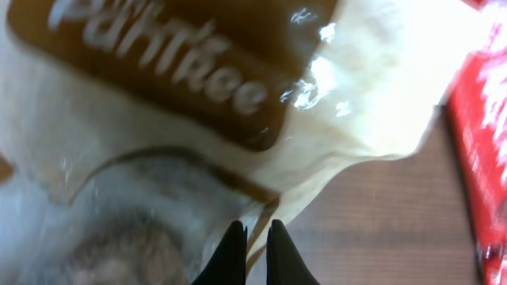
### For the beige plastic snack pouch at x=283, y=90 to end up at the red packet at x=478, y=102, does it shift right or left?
right

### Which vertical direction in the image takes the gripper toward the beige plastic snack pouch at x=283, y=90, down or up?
up

